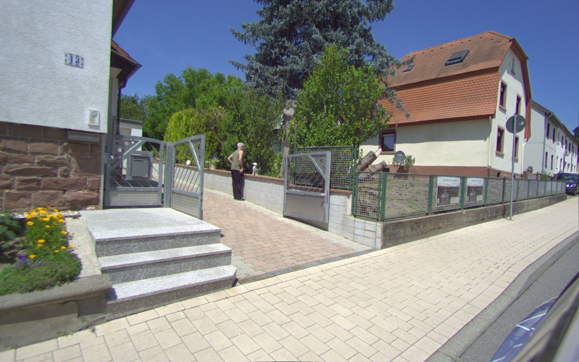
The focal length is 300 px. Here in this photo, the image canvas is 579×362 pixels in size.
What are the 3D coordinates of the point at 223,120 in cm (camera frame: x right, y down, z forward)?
(-218, -193, 1054)

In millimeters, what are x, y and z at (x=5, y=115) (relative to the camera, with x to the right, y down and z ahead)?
(-3630, -774, 3884)

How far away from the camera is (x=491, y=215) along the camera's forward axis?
9.36 metres

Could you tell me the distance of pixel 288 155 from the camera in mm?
7154

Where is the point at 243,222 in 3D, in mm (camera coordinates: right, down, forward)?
(-876, 885, 6190)

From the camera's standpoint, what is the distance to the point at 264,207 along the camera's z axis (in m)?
7.99

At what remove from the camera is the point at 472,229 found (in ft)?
25.0

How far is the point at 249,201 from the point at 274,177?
3.18 feet

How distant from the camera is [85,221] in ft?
12.0

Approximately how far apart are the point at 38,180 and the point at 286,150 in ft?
18.0

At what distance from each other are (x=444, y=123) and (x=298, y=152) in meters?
16.0

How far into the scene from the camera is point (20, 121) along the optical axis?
3970mm

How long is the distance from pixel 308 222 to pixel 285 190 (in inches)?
37.8

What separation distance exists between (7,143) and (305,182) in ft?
16.9

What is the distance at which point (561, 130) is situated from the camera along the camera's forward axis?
34665 mm

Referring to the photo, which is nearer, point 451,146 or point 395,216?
point 395,216

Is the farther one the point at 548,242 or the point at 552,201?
the point at 552,201

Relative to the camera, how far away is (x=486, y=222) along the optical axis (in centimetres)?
894

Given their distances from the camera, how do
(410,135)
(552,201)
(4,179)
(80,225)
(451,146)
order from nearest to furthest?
(80,225)
(4,179)
(552,201)
(451,146)
(410,135)

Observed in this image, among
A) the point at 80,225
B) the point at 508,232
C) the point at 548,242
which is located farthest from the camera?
the point at 508,232

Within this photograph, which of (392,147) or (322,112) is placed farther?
(392,147)

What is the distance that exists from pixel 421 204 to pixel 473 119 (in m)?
13.9

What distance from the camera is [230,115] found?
10.2 m
